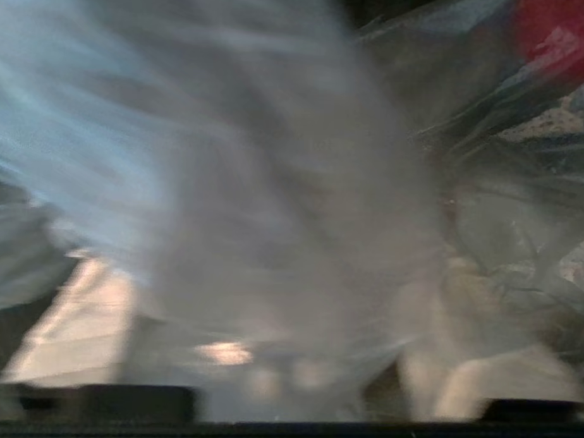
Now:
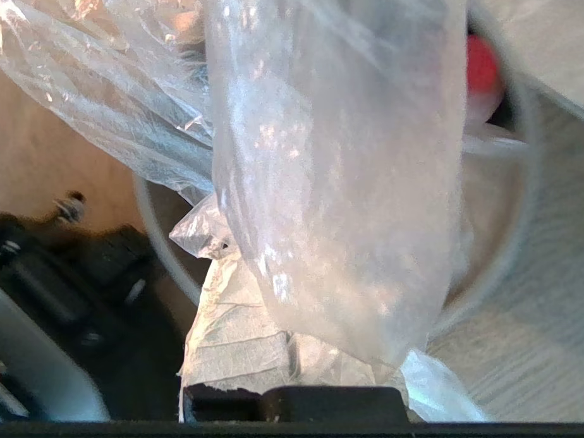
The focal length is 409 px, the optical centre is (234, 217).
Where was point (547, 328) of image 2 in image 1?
out of view
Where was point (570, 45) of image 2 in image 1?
out of view
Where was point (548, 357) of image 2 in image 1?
out of view
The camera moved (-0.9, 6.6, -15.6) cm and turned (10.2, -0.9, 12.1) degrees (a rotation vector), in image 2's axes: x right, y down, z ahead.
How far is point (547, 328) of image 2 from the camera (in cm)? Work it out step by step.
Same point in image 1: out of view, so can't triangulate
Depth by eye ≈ 45.7 cm
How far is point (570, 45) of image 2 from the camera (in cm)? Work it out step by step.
Same point in image 1: out of view, so can't triangulate
Depth by eye ≈ 39.6 cm
